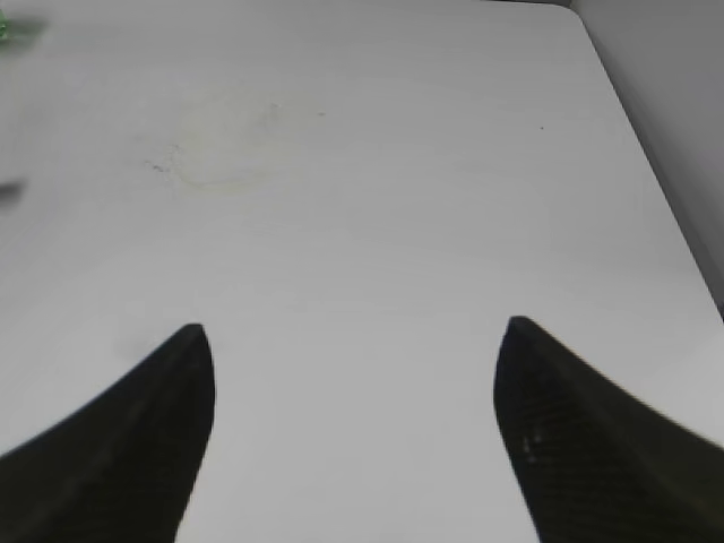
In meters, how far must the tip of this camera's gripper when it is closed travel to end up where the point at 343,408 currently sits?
0.210

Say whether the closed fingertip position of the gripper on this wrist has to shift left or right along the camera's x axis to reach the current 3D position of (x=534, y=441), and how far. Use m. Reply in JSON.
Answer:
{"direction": "right", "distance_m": 0.032}

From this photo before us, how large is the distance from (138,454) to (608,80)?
1.823 ft

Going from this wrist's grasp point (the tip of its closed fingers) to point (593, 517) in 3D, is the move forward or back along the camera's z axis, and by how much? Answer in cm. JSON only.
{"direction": "back", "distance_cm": 4.1}

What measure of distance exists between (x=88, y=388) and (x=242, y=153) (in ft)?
0.686

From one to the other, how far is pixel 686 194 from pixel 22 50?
1.965 feet

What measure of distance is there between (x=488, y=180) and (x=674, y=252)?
143mm

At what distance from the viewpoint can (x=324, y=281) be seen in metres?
0.373

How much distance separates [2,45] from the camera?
0.514 metres

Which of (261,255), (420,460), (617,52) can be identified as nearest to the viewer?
(420,460)

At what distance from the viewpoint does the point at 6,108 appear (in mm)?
462

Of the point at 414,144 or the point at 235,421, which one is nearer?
the point at 235,421

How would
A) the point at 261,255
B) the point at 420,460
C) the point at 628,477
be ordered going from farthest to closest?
the point at 261,255 > the point at 420,460 > the point at 628,477

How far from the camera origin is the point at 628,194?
439 millimetres

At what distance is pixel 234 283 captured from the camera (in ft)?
1.207

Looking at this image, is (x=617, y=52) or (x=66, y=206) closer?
(x=66, y=206)

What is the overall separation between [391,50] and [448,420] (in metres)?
0.371

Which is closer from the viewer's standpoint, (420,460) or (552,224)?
(420,460)

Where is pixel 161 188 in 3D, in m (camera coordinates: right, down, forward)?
(-0.152, -0.047, 0.416)

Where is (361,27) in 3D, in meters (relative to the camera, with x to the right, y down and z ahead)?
(-0.003, -0.227, 0.566)

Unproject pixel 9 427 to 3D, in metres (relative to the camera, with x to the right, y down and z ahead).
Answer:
(-0.192, 0.095, 0.303)

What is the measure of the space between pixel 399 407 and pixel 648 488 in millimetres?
264

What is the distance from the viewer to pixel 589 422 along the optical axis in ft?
0.267

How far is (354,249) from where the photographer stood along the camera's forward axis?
391 mm

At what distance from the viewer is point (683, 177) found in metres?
0.472

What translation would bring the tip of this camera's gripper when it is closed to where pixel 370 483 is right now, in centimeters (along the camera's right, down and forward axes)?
(0.4, 9.8, 17.5)

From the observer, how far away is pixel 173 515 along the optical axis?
3.86 inches
